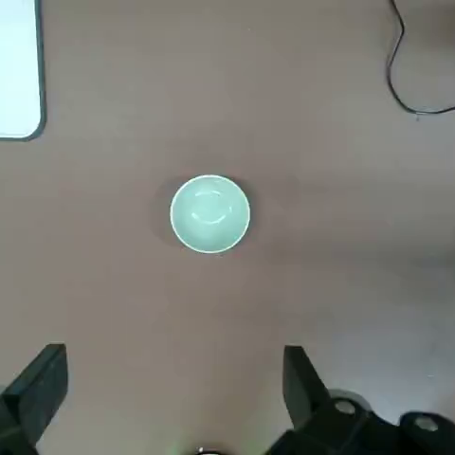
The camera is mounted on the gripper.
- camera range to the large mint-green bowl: 58.9 centimeters
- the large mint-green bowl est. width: 12.3 centimeters
